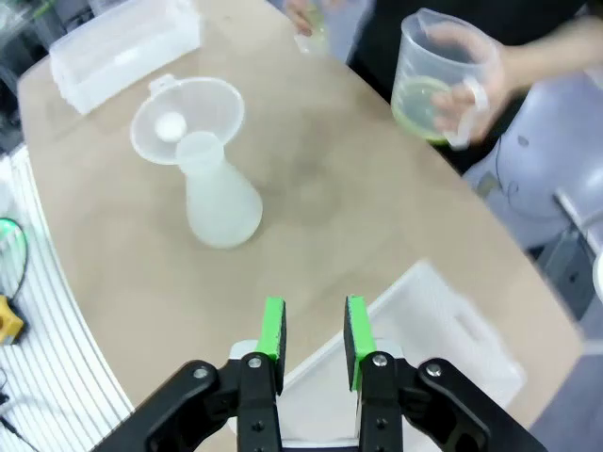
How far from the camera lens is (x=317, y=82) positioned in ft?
1.839

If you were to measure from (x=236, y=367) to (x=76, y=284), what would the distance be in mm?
446

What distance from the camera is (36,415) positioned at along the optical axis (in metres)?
0.460

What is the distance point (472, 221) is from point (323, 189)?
0.237m

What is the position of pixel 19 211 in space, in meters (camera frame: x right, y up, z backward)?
(-0.671, 0.046, -0.602)

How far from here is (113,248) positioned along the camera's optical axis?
0.445 metres

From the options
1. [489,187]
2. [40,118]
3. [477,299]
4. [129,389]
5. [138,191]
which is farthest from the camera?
[489,187]

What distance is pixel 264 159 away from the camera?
0.501 m

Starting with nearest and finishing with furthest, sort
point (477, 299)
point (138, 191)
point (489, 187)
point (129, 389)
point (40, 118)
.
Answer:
point (129, 389)
point (477, 299)
point (138, 191)
point (40, 118)
point (489, 187)

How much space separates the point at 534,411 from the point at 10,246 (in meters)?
1.073

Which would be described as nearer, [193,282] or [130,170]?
[193,282]

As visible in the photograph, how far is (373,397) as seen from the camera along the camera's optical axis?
0.092m

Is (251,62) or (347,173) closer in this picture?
(347,173)

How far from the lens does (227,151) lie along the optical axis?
1.654 feet

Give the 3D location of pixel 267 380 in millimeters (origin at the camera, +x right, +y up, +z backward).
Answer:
(-11, -47, -99)

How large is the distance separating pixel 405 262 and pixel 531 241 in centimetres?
126.2

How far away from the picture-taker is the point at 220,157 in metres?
0.315

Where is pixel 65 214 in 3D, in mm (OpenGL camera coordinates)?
(-387, 27, -458)

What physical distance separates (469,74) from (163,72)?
52.8 cm

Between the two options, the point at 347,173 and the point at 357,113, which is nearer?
the point at 347,173

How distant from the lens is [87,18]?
1.637m

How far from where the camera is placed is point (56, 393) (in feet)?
1.585

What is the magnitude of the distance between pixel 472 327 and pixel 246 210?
31.4 centimetres
